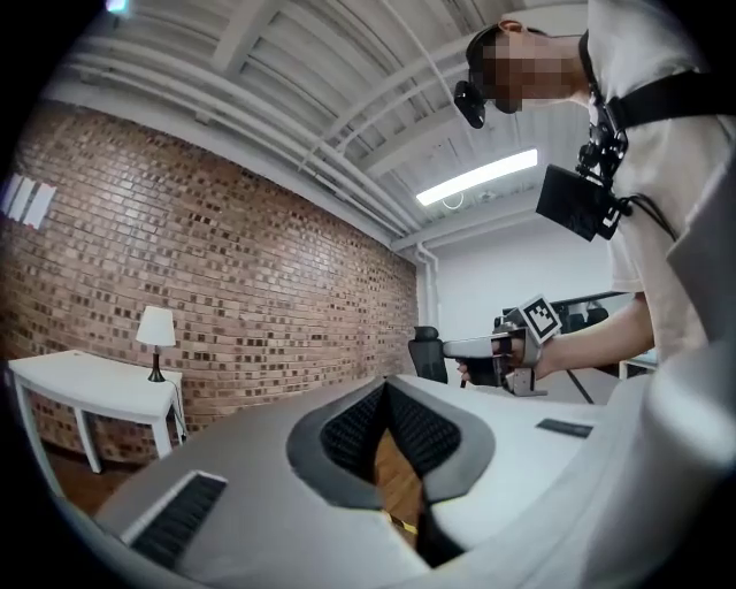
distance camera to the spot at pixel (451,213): 2.50 m
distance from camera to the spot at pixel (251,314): 1.05 m
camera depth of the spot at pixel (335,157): 1.24 m
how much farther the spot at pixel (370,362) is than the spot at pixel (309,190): 0.33 m
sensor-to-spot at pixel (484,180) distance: 1.22 m
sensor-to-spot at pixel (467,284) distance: 2.42 m
